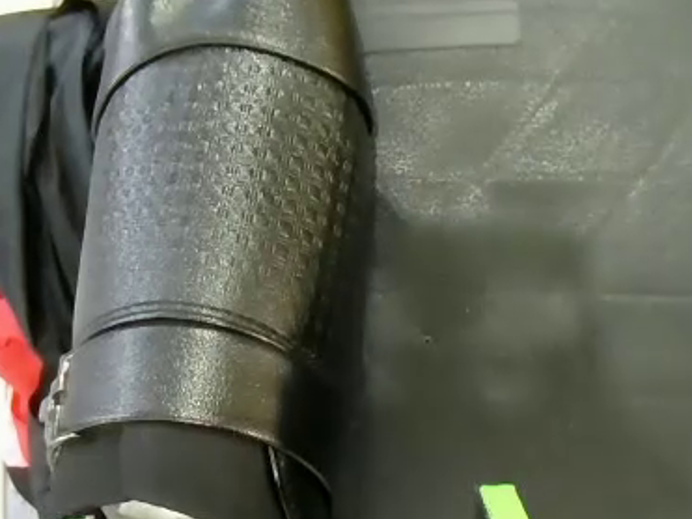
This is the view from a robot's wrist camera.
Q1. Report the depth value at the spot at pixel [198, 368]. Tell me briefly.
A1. The camera is 13.3 centimeters from the spot at pixel [198, 368].

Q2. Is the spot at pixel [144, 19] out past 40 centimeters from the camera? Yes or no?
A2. no

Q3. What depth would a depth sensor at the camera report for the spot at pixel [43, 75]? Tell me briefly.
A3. The depth is 55.1 centimeters.

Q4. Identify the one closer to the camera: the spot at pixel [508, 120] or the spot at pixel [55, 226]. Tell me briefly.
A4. Looks like the spot at pixel [508, 120].

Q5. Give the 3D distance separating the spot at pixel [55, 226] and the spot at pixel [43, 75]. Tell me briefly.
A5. Somewhere around 14.2 centimeters.

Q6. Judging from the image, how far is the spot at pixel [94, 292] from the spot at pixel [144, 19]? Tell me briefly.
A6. I get 8.0 centimeters.

